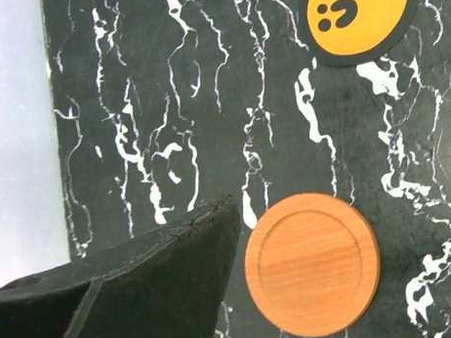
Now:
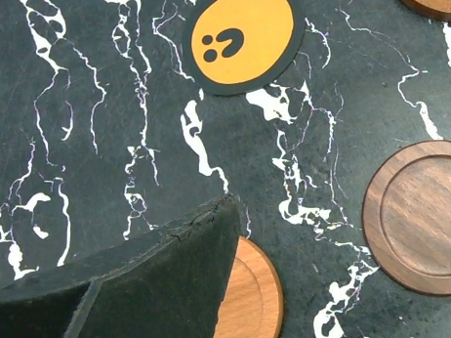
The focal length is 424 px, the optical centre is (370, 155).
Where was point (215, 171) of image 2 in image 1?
[324, 139]
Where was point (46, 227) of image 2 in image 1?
[179, 173]
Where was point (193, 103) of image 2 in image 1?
[307, 71]
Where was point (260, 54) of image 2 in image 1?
[372, 26]
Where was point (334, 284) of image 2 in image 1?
[428, 257]
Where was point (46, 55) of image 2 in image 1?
[177, 15]
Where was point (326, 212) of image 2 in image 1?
[426, 189]
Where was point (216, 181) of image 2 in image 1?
[324, 148]
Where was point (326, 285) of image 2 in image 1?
[420, 257]
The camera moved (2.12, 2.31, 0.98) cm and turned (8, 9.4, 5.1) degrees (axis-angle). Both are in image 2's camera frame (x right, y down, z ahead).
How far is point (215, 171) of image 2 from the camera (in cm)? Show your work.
Match in image 1: (324, 139)
Lens distortion: small
With the camera's turn undone = (324, 139) rotated by (-8, -9.4, -5.1) degrees = (253, 206)
Parallax in x = 253 - 215 = 38 px
Pixels from centre = 253 - 370 = -117 px
Depth = (focal length · move right - pixels from centre · move ahead) / parallax = (424 · 2.12 - (-117) · 0.98) / 38 = (898.88 - (-114.66)) / 38 = 1013.54 / 38 = 26.7 cm
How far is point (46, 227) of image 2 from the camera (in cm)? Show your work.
Match in image 1: (179, 173)
Lens distortion: too large to triangulate
Depth ≈ 26.0 cm
